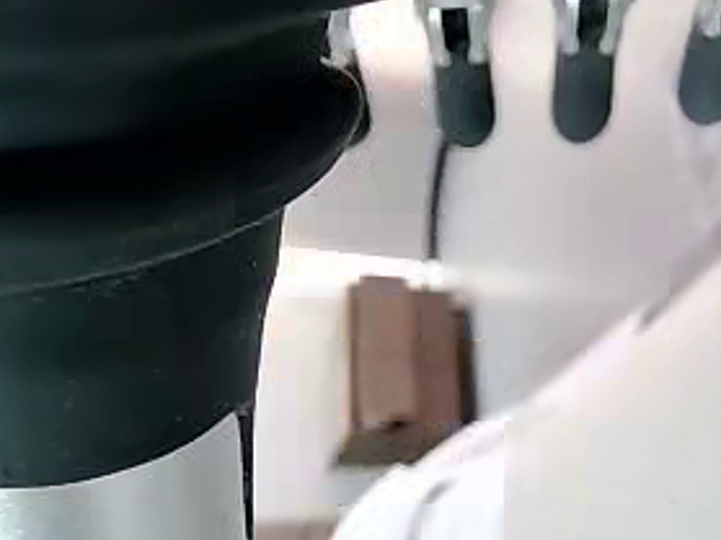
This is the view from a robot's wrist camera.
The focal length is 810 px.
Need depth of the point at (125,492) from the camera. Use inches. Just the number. 3.8
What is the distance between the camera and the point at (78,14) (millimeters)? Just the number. 66
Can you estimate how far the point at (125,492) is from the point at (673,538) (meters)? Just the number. 0.447
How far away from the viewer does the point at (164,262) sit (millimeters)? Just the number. 83
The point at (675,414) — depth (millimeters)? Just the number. 486
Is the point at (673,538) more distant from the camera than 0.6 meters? no
